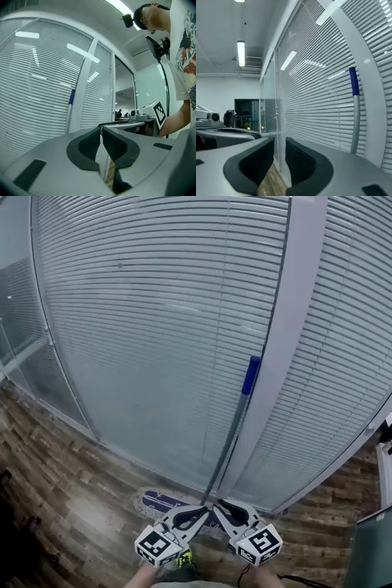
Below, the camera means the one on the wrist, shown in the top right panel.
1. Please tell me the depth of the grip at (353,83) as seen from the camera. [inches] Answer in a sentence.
The estimated depth of the grip at (353,83) from the camera is 16.2 inches.
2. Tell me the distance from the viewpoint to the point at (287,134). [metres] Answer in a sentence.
The range from the camera to the point at (287,134) is 1.118 metres.
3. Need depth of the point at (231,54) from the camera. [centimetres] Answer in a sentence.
The point at (231,54) has a depth from the camera of 279.6 centimetres.
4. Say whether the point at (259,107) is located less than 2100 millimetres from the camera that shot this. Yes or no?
no
